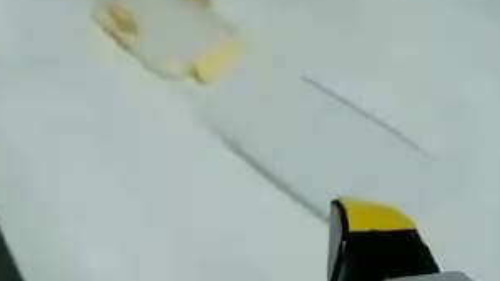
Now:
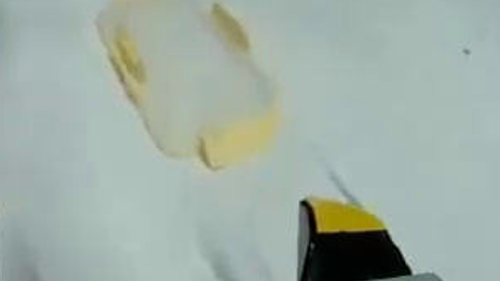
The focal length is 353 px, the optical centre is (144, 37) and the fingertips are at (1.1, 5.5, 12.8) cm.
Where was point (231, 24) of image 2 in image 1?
out of view
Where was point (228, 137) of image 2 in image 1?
[212, 60]
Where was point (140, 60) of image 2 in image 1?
[132, 21]
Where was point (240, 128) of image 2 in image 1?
[220, 55]
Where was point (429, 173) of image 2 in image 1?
[388, 68]
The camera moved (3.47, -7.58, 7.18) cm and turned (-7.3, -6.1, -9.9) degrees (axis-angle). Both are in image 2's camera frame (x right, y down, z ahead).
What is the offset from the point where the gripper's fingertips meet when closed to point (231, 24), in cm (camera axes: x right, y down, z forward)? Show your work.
In image 1: out of view, so can't triangulate
Depth ≈ 30.7 cm
Right of the camera ≈ 7.8 cm
Down from the camera ≈ -1.2 cm
From the fingertips = (right, down, depth) - fingertips = (7.8, -1.2, 30.7) - (1.1, 5.5, 12.8) = (6.7, -6.7, 17.9) cm
Is that point where the fingertips would close? no
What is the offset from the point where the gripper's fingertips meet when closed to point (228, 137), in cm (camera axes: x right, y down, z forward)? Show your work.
In image 1: (212, 60)
Lens distortion: small
Corrected for the turn = (212, 60) rotated by (7.3, 6.1, 9.9) degrees = (250, 30)
Disparity in y = 30 - 137 = -107 px
Pixels from centre = 30 - 37 = -7 px
Depth = (focal length · move down - pixels from centre · move ahead) / disparity = (353 · (-7.58) - (-7) · 7.18) / (-107) = (-2675.74 - (-50.26)) / (-107) = -2625.48 / (-107) = 24.5 cm
Right of the camera ≈ 6.1 cm
Down from the camera ≈ 7.3 cm
From the fingertips = (right, down, depth) - fingertips = (6.1, 7.3, 24.5) - (1.1, 5.5, 12.8) = (5.0, 1.8, 11.7) cm
Is that point where the fingertips would close? no
